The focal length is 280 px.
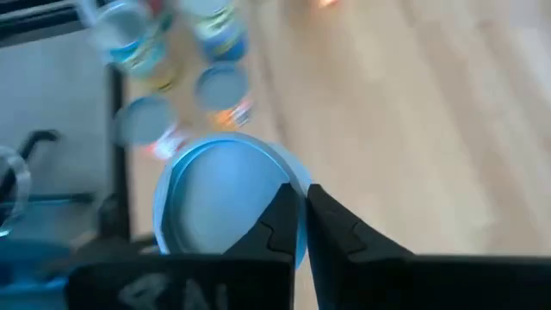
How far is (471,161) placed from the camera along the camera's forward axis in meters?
0.376

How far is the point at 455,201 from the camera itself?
1.190 ft

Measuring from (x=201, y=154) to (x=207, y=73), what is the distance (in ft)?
0.838

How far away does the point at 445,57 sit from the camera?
0.426m

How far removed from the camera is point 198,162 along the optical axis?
11.8 cm

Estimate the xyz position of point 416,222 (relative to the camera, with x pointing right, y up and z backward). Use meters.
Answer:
(0.183, -0.090, -0.360)

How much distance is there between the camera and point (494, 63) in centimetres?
41.5

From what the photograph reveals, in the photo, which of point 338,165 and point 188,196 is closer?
point 188,196

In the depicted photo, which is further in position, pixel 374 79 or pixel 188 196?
pixel 374 79

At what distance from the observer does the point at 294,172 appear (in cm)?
10.7

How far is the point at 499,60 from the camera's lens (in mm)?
416

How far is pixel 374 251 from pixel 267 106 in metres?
0.334

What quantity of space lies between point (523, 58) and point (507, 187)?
203mm

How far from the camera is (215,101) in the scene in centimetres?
33.3

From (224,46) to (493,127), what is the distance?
0.387 meters

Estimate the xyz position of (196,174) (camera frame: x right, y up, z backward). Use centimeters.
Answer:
(-3.4, -0.9, -11.9)

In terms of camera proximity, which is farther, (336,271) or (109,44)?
(109,44)

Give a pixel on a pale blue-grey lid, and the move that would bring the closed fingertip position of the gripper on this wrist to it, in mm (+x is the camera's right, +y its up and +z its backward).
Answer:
(221, 197), offset (-33, 0, -9)
